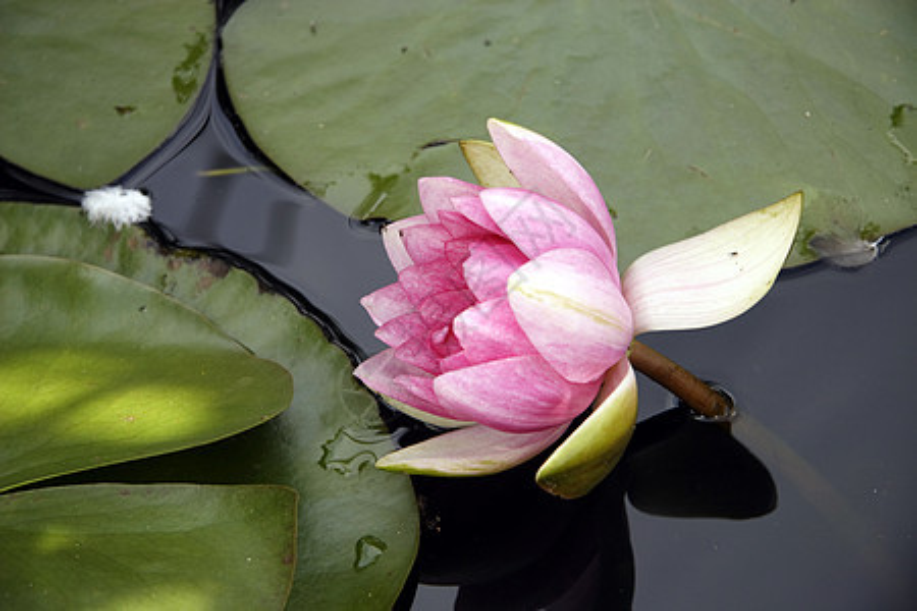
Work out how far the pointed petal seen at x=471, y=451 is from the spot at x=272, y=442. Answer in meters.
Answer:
roughly 0.061 m
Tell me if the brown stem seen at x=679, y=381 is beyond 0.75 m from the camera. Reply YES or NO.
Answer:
NO
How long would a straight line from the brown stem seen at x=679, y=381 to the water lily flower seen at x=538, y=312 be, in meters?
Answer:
roughly 0.060 m
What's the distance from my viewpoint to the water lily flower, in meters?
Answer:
roughly 0.302 m
